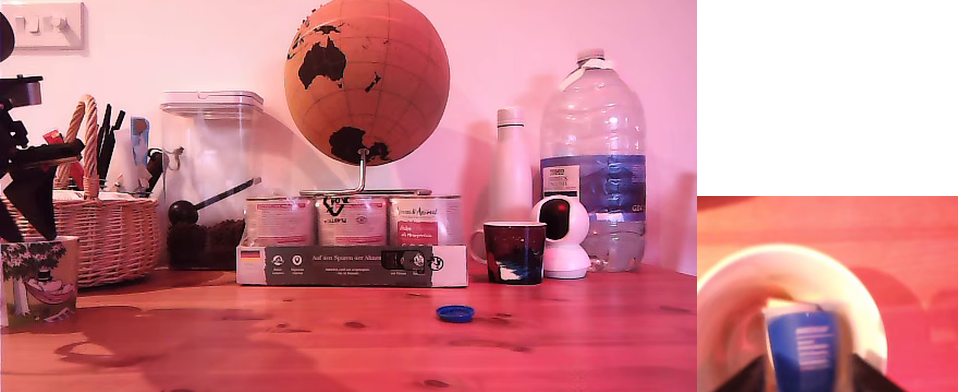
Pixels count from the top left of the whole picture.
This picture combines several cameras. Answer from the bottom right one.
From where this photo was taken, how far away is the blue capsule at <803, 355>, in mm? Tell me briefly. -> The blue capsule at <803, 355> lies at roughly 150 mm from the camera.
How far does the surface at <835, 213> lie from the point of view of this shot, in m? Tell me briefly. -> The depth of the surface at <835, 213> is 0.239 m.
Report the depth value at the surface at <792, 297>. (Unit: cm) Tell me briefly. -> The camera sees the surface at <792, 297> at a depth of 17.8 cm.
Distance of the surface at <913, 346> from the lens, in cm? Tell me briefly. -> The surface at <913, 346> has a depth from the camera of 22.7 cm.
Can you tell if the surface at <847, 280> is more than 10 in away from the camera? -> no
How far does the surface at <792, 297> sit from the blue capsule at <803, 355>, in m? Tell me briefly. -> The distance of the blue capsule at <803, 355> from the surface at <792, 297> is about 0.039 m.
